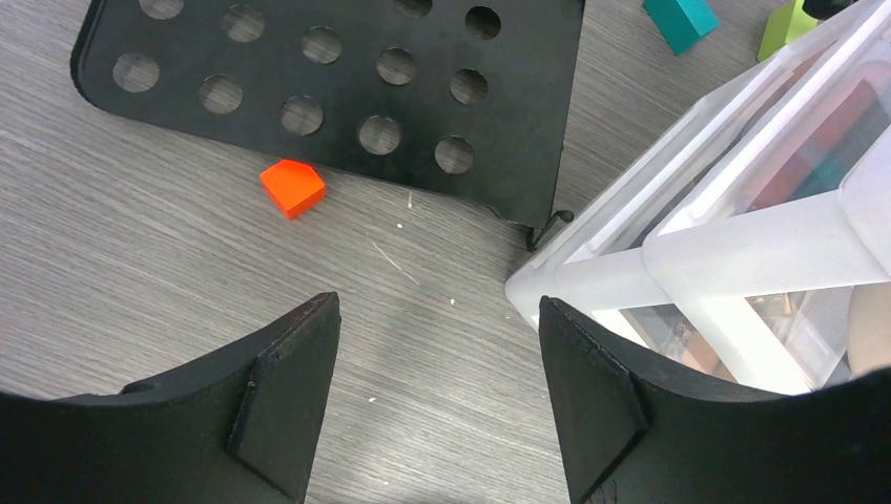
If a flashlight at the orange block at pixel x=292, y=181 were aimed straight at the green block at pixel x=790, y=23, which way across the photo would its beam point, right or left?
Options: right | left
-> right
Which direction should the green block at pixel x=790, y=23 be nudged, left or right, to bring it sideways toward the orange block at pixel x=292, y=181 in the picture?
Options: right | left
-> left
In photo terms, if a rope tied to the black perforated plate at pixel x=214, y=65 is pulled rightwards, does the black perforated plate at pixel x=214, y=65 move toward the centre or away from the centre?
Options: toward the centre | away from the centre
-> toward the centre
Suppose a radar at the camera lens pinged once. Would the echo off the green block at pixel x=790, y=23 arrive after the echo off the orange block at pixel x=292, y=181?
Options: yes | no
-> yes
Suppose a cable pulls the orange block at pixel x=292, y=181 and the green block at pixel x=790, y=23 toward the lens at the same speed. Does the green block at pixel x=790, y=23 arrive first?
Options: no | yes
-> no
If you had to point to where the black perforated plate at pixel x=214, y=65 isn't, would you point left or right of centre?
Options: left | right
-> right
